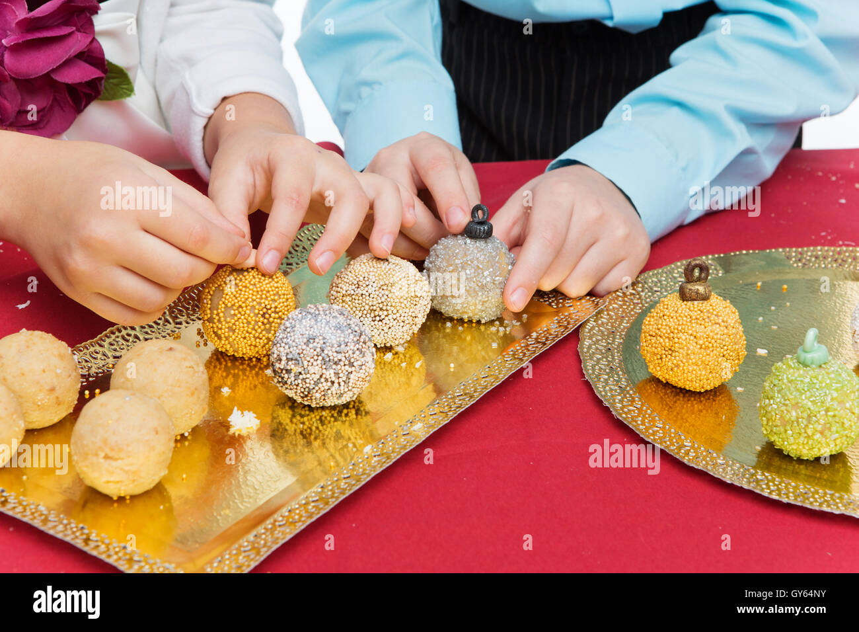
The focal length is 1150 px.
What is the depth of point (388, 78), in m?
0.633
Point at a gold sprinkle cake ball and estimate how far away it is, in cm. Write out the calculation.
Position in the image: (692, 334)
Opposite edges: (692, 389), (694, 259)
Span in the image = sqrt((694 - 692)^2 + (389 - 259)^2) = 130 px
Real span: about 5.0 cm
Depth = focal length * real span / span in the image = 1150 * 5.0 / 130 = 44.2 cm
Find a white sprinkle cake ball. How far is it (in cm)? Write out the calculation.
Position in the image: (322, 356)
Opposite edges: (271, 349), (374, 363)
Span in the image = sqrt((374 - 271)^2 + (363 - 349)^2) = 104 px
Real span: about 3.9 cm
Depth = focal length * real span / span in the image = 1150 * 3.9 / 104 = 43.1 cm
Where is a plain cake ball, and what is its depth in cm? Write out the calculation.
Position in the image: (122, 443)
Opposite edges: (106, 494), (137, 393)
Span in the image = sqrt((137 - 106)^2 + (494 - 393)^2) = 106 px
Real span: about 3.5 cm
Depth = focal length * real span / span in the image = 1150 * 3.5 / 106 = 38.0 cm
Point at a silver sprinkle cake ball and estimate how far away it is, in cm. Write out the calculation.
Position in the image: (470, 271)
Opposite edges: (461, 317), (481, 203)
Span in the image = sqrt((481 - 461)^2 + (317 - 203)^2) = 116 px
Real span: about 5.0 cm
Depth = focal length * real span / span in the image = 1150 * 5.0 / 116 = 49.6 cm
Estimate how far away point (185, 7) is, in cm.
62.8
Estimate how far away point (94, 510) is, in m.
0.384
